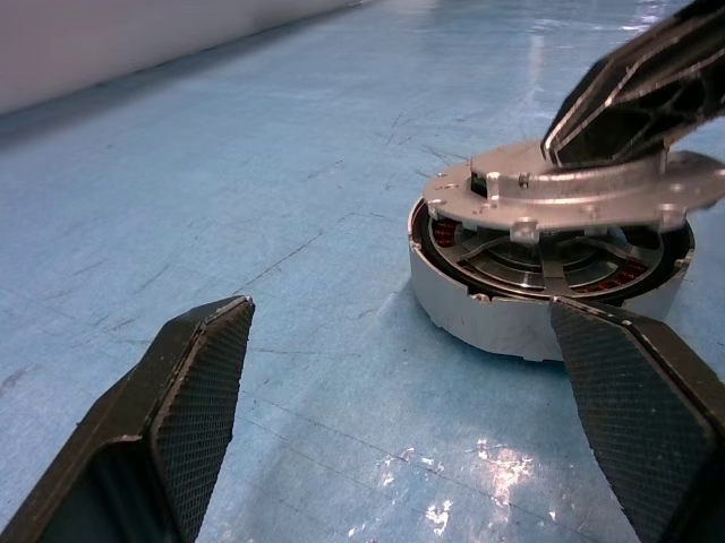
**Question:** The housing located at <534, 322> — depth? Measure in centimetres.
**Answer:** 13 cm

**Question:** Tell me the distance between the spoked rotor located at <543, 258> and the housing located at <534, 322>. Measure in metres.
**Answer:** 0.02 m

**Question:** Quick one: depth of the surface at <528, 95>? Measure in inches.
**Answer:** 14 in

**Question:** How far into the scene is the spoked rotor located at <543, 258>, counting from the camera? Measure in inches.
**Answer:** 5 in

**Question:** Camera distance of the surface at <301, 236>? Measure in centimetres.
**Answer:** 23 cm

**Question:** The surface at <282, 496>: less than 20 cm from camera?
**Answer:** yes

